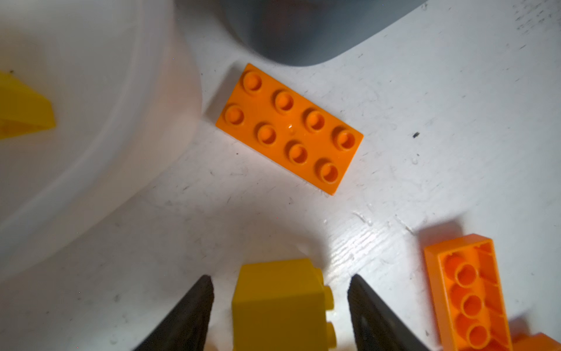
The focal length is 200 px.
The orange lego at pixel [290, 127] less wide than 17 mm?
no

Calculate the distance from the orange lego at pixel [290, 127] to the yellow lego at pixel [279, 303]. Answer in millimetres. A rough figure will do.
approximately 70 mm

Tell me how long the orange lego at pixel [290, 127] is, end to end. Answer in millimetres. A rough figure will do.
approximately 63 mm

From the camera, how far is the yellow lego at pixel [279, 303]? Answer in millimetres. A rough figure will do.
approximately 80 mm

